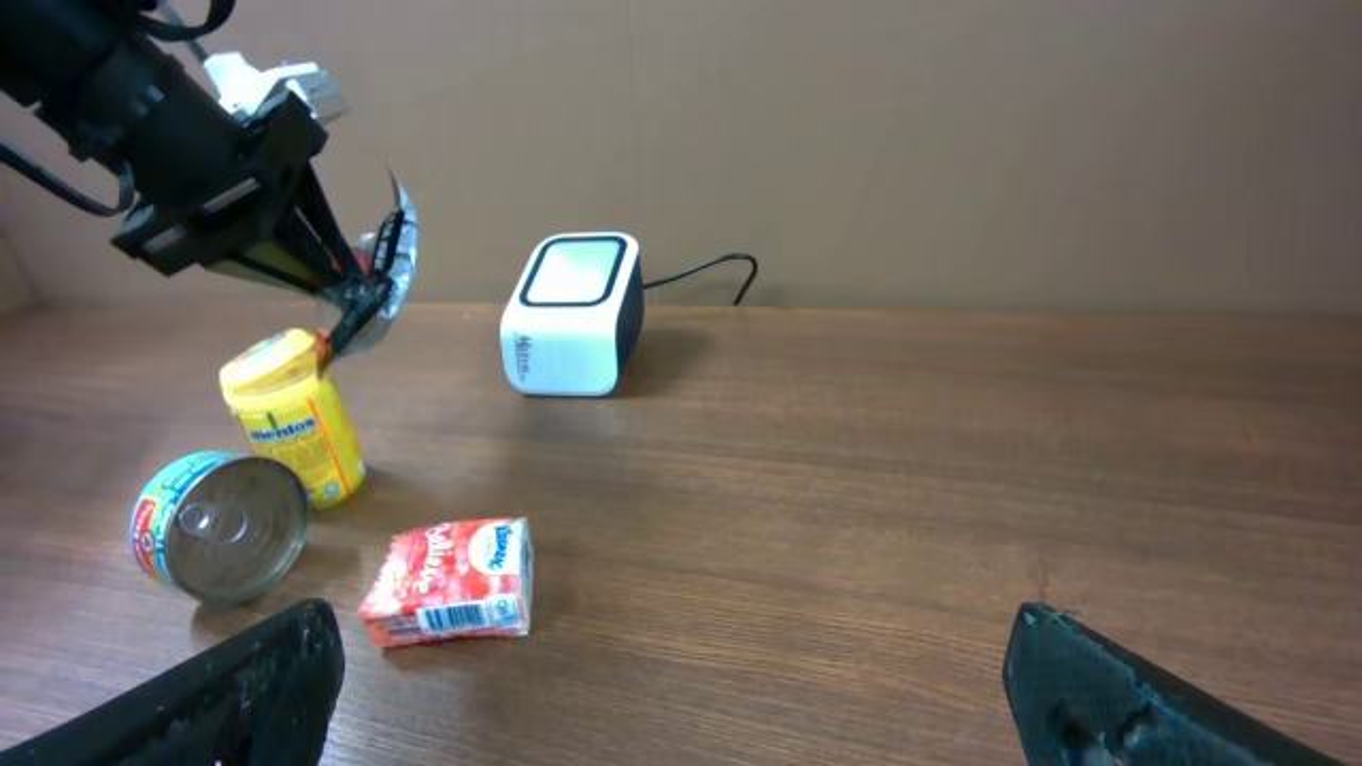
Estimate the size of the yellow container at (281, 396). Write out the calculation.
Actual span ≈ 10.2 cm
Opposite edges: (260, 343), (326, 505)
Span in the image = √((326 - 260)² + (505 - 343)²) = 175 px
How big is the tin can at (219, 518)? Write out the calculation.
Actual span ≈ 7.4 cm
Opposite edges: (204, 602), (231, 453)
Span in the image = √((231 - 204)² + (602 - 453)²) = 151 px
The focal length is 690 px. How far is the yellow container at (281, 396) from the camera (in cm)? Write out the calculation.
Depth = focal length · actual span / span in the image = 690 · 10.2 / 175 = 40.2 cm
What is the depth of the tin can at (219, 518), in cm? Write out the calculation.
Depth = focal length · actual span / span in the image = 690 · 7.4 / 151 = 33.8 cm
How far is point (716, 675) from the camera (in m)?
0.292
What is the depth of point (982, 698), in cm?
27.1
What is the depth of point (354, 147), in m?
0.676
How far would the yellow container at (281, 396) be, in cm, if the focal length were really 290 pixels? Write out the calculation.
Depth = focal length · actual span / span in the image = 290 · 10.2 / 175 = 16.9 cm
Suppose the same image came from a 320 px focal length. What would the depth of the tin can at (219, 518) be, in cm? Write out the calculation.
Depth = focal length · actual span / span in the image = 320 · 7.4 / 151 = 15.7 cm
